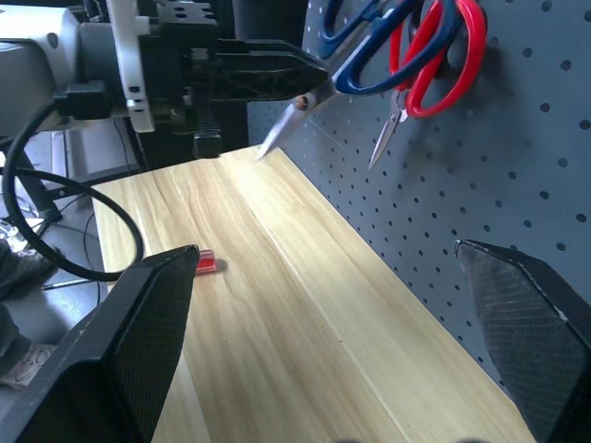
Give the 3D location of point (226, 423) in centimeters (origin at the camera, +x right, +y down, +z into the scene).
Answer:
(-5.3, 15.6, 28.5)

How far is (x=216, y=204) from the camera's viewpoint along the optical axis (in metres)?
0.49

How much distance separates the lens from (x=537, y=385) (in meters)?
0.07

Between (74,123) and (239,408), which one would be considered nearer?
(74,123)

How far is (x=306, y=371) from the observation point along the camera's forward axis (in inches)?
12.53

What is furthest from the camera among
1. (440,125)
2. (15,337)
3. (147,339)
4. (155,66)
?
(15,337)

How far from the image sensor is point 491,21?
0.23 m

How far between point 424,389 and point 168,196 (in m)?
0.39

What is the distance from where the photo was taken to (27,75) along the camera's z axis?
0.18 m

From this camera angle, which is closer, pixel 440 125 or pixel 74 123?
pixel 74 123

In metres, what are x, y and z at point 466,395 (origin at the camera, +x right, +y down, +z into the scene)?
(0.141, 0.144, 0.305)

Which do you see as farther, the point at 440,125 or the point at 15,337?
the point at 15,337

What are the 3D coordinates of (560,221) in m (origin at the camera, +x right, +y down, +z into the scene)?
(0.167, 0.000, 0.234)

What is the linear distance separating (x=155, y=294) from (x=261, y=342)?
28.2 cm

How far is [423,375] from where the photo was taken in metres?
0.32

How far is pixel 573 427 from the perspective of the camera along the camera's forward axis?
0.06 m

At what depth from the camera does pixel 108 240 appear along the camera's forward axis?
1.510 feet

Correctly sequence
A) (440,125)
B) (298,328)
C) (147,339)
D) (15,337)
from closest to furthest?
(147,339)
(440,125)
(298,328)
(15,337)

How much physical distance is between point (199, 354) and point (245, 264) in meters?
0.11

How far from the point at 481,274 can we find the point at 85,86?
204 mm

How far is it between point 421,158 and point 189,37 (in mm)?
217

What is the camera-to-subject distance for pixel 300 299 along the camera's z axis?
37.6 centimetres

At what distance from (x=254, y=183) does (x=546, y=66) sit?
14.82 inches
